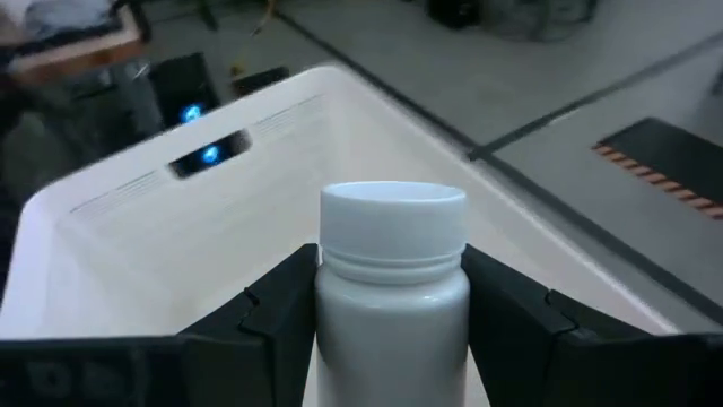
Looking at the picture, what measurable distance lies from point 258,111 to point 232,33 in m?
3.402

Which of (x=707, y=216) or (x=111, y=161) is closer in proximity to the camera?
(x=111, y=161)

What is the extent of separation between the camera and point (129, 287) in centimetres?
37.0

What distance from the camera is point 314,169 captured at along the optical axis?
1.426ft

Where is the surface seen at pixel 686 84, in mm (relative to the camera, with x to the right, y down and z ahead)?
(1934, -695, 2152)

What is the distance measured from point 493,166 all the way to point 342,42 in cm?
188.5

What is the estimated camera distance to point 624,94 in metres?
2.152

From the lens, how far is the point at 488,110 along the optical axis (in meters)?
2.198

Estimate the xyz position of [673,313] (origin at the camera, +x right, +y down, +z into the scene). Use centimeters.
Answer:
(106.9, 38.0, 123.6)

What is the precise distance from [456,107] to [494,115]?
0.227 meters

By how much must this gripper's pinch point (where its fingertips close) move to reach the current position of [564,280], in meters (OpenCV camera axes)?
(0.093, 0.021, 0.075)

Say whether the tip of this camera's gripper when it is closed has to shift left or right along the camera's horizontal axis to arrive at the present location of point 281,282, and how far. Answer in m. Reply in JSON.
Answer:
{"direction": "left", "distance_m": 0.027}

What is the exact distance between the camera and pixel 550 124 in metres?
2.034

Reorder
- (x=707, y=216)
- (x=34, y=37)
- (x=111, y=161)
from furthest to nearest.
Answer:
(x=707, y=216) → (x=34, y=37) → (x=111, y=161)

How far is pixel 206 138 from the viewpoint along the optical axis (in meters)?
0.359

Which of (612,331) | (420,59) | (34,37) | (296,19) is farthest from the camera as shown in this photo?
(296,19)

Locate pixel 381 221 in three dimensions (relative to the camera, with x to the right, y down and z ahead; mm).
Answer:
(5, 4, 78)

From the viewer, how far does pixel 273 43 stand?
319.4cm

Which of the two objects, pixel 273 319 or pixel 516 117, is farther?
pixel 516 117

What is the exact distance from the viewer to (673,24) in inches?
105.90

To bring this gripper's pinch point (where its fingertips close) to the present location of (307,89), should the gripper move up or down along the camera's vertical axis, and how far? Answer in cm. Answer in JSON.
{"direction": "up", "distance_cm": 13.3}

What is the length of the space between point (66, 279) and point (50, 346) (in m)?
0.332

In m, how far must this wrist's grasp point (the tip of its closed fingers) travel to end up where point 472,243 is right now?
0.154

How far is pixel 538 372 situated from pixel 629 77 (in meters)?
2.886

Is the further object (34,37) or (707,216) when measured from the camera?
(707,216)

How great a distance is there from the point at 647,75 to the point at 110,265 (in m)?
2.926

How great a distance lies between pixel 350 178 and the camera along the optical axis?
44.1 cm
